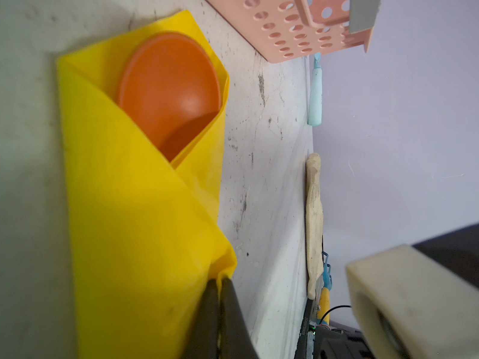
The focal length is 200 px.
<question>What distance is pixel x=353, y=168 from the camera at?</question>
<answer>550 millimetres.</answer>
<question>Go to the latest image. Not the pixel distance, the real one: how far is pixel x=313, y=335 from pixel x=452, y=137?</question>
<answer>470 millimetres.</answer>
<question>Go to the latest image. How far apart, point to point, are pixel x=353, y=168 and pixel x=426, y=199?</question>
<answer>159 millimetres.</answer>
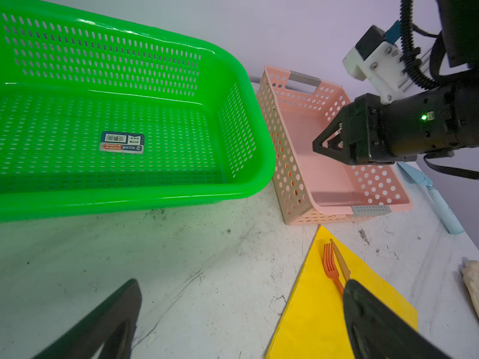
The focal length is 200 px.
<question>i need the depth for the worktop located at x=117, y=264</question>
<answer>229 millimetres.</answer>
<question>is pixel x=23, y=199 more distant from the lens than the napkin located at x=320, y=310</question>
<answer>No.</answer>
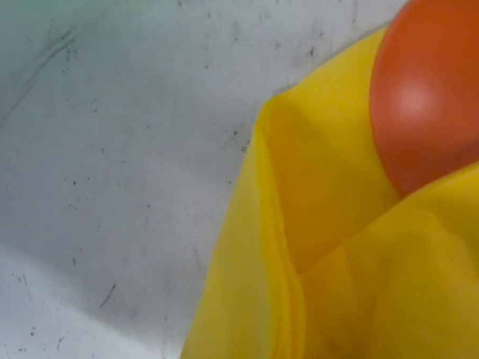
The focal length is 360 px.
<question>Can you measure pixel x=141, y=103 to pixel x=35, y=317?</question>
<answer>108 millimetres.</answer>
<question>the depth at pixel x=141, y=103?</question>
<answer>133 millimetres.</answer>
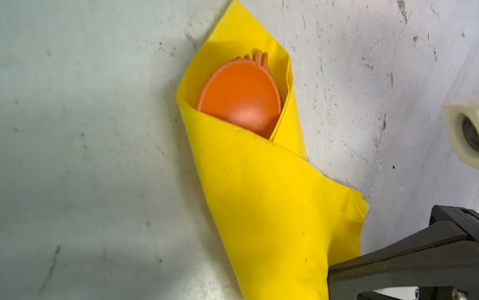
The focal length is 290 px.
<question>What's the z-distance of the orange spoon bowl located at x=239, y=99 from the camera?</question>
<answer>119 millimetres.</answer>
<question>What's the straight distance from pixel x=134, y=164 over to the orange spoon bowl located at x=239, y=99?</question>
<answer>45 millimetres.</answer>
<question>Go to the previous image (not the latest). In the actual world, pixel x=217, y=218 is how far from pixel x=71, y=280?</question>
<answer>80 millimetres.</answer>
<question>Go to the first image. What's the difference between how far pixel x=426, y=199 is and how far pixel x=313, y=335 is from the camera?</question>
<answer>167 millimetres.</answer>
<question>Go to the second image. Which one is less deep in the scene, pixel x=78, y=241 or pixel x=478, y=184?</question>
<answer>Pixel x=78, y=241.</answer>
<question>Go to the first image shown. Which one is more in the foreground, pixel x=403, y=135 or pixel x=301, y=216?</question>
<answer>Pixel x=301, y=216.</answer>
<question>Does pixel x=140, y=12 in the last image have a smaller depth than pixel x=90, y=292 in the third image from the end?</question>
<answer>Yes.</answer>
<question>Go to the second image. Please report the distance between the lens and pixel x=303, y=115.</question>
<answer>495 millimetres.</answer>
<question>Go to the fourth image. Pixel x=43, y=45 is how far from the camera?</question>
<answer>103 millimetres.</answer>
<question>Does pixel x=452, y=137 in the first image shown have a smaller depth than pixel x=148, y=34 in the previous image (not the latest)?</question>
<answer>No.</answer>
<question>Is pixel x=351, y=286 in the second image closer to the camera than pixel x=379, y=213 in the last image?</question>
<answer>Yes.</answer>
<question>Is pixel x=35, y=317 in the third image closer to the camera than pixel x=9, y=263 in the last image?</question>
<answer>No.</answer>
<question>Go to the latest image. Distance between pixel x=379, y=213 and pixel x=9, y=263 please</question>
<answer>196 millimetres.</answer>
